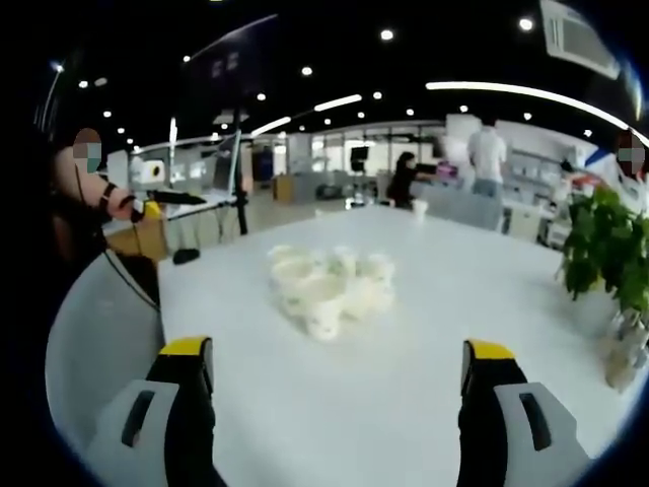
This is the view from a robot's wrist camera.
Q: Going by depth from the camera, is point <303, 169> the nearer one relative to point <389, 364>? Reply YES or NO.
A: NO
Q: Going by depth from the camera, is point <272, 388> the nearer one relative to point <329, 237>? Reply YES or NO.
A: YES
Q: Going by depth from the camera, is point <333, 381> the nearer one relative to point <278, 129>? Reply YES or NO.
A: YES
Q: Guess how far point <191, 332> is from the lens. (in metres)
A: 0.292 m
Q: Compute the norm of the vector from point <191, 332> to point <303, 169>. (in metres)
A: 5.880 m
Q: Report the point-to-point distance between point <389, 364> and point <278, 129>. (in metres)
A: 6.463 m
